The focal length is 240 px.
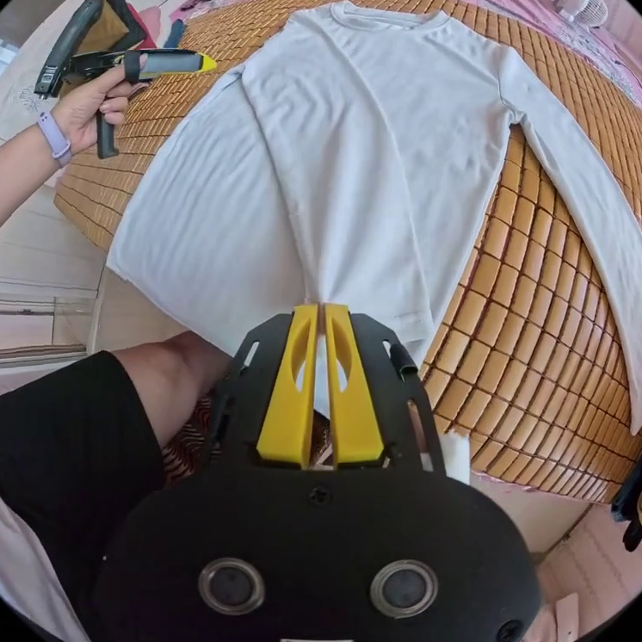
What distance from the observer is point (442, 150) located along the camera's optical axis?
18.9 centimetres

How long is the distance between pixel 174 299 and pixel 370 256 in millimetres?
243

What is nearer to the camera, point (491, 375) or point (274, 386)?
point (274, 386)

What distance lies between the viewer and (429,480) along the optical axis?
0.047m

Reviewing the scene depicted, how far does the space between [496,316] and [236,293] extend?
0.259m

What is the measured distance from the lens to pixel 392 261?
0.661ft

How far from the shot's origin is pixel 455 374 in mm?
195

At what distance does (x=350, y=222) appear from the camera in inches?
8.16

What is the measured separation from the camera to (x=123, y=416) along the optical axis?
0.213 m

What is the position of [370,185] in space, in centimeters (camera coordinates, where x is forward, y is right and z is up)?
(20.4, 4.7, 12.8)

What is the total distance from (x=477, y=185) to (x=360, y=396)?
23.1cm

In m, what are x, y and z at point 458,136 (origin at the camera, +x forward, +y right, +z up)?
(0.183, 0.146, 0.192)

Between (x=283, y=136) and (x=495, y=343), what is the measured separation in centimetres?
31.3

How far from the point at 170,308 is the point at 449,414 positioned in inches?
13.29

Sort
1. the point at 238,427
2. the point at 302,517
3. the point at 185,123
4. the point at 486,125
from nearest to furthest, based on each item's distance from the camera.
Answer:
the point at 302,517 → the point at 238,427 → the point at 486,125 → the point at 185,123

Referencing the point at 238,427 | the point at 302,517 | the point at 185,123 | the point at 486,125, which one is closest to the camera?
the point at 302,517

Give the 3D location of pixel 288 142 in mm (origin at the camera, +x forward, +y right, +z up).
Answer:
(227, -37, 201)

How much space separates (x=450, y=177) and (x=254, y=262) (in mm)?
216

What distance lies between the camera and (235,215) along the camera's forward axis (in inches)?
9.64

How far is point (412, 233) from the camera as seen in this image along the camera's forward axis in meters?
0.198

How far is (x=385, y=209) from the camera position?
201mm

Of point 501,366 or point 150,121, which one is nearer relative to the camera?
point 501,366

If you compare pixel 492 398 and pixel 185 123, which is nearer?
pixel 492 398
